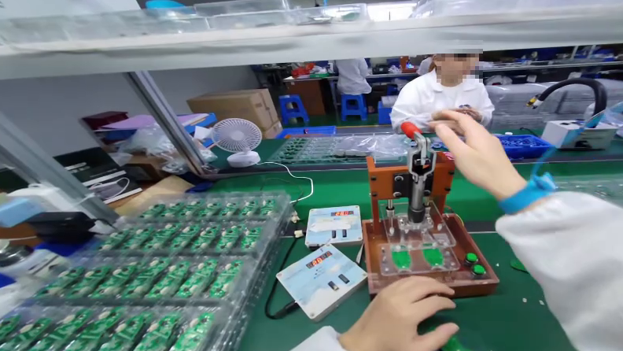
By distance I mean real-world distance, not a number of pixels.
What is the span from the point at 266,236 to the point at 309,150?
610 millimetres

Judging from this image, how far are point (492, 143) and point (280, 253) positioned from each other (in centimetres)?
48.4

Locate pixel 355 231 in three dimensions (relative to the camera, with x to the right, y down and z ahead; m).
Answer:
(0.096, 0.158, 0.525)

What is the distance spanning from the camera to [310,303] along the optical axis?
40.9 centimetres

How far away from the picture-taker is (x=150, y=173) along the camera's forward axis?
984 millimetres

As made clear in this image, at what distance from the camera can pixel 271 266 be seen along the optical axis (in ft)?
1.719

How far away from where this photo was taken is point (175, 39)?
35.4 cm

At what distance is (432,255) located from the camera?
37.6 cm

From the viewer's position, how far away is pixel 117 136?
1289mm

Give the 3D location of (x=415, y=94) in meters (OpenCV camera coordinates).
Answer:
(0.480, -0.498, 1.040)

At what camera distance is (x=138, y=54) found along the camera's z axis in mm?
383

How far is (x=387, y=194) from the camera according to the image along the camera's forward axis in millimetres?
354

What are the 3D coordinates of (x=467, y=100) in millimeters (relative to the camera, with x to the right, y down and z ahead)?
(744, -484, 1028)

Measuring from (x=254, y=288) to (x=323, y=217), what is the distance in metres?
0.207

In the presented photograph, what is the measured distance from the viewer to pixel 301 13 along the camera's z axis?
0.296 metres
